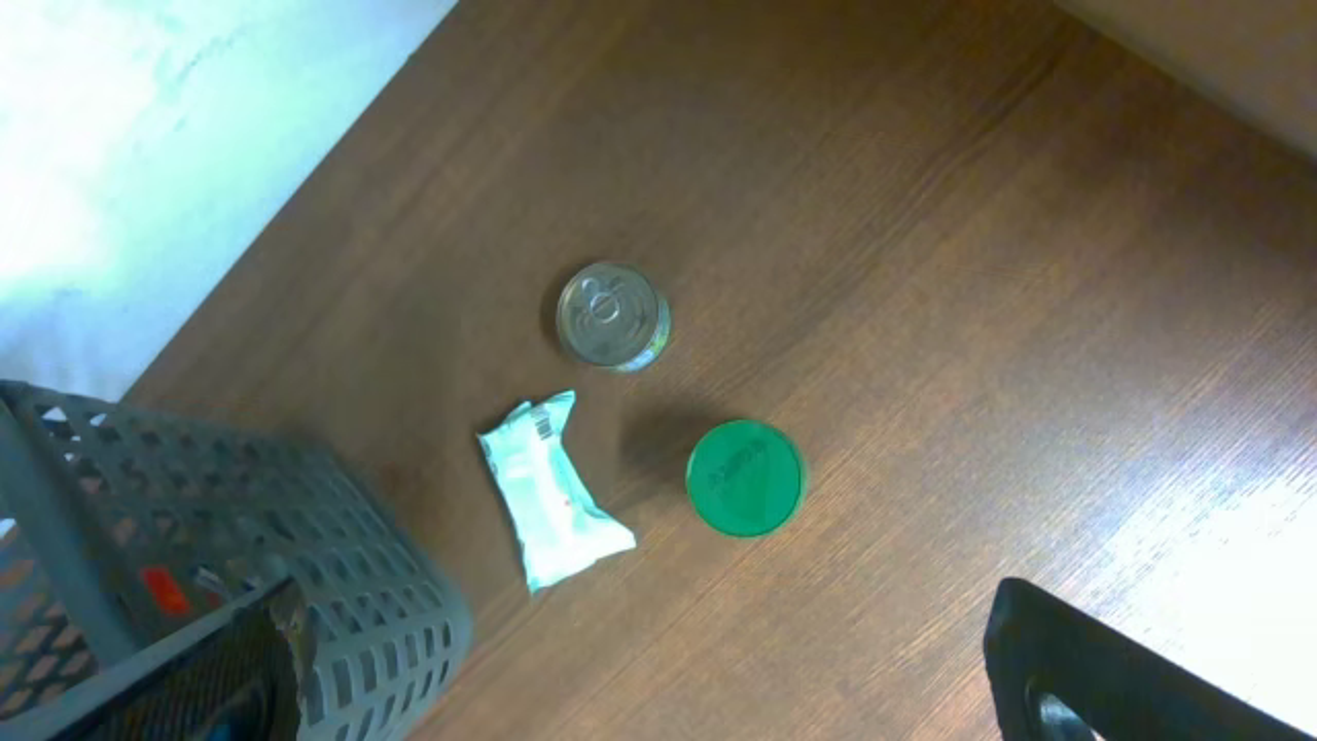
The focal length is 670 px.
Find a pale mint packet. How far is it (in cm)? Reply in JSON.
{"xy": [568, 534], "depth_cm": 45.2}
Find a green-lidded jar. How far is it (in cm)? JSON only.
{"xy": [748, 474], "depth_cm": 37.5}
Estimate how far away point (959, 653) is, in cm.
40.8
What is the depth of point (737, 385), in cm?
46.7
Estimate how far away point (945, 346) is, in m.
0.434
